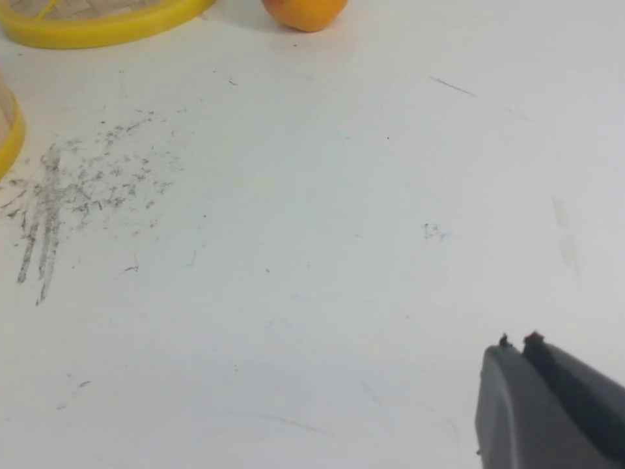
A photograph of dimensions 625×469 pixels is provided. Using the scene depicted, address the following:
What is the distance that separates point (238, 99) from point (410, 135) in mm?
135

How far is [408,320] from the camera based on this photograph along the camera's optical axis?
28.0 cm

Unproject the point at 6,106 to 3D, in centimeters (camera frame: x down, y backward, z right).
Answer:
(-8.8, -40.2, -21.0)

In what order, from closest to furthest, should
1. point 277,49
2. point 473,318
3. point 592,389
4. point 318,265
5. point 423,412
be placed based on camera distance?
point 592,389 < point 423,412 < point 473,318 < point 318,265 < point 277,49

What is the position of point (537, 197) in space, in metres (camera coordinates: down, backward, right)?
(-0.021, -0.338, 0.126)

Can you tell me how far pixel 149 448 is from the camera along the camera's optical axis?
240 millimetres

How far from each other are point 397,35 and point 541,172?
0.677 ft

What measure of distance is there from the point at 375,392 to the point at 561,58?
1.050 feet

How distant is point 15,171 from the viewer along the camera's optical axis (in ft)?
1.298

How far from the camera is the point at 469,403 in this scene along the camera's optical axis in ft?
0.811

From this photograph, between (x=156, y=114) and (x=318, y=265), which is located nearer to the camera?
(x=318, y=265)

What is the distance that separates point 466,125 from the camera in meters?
0.395

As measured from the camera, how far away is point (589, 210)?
0.327m

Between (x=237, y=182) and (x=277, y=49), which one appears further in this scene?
(x=277, y=49)

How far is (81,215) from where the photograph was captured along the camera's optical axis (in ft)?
1.164

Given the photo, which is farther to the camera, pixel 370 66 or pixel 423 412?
pixel 370 66

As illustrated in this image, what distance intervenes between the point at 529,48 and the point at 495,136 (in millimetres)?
125

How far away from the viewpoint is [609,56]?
0.448 m

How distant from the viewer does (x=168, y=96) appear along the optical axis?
1.494 ft

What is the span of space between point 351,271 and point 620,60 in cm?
28.4

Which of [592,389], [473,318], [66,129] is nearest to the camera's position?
[592,389]

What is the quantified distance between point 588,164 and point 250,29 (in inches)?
12.40

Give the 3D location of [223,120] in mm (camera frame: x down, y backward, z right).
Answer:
(-82, -424, -64)
